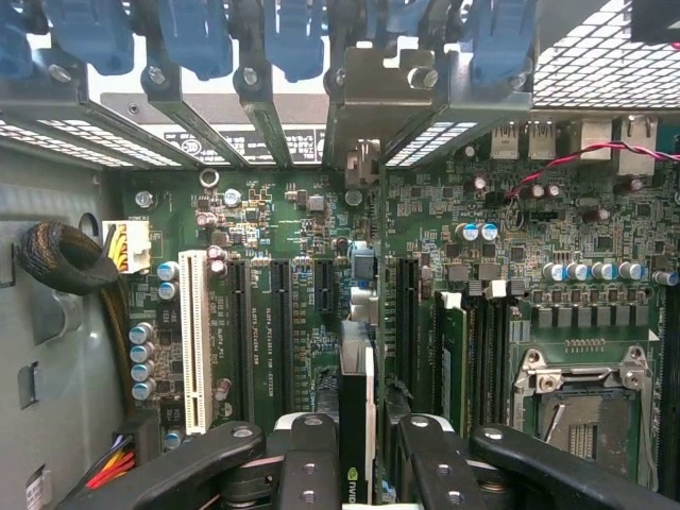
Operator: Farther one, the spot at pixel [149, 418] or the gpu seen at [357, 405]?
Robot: the spot at pixel [149, 418]
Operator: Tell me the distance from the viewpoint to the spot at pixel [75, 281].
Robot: 5.7 inches
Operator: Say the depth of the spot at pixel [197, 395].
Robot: 7.7 inches
